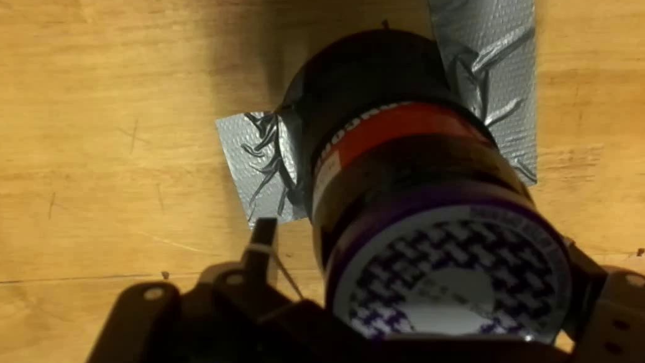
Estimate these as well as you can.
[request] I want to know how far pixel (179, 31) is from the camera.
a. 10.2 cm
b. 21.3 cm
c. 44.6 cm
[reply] b. 21.3 cm
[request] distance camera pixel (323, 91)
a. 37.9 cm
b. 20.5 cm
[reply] b. 20.5 cm
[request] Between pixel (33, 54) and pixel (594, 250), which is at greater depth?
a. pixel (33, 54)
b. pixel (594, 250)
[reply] b. pixel (594, 250)
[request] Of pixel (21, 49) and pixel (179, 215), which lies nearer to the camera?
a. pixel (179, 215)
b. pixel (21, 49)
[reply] b. pixel (21, 49)
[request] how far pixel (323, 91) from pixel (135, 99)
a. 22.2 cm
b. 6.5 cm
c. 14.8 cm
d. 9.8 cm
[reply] d. 9.8 cm
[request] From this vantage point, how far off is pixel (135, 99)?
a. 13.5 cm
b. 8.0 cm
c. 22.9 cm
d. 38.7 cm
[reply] c. 22.9 cm
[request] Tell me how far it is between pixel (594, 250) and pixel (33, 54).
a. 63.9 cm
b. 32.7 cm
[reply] b. 32.7 cm
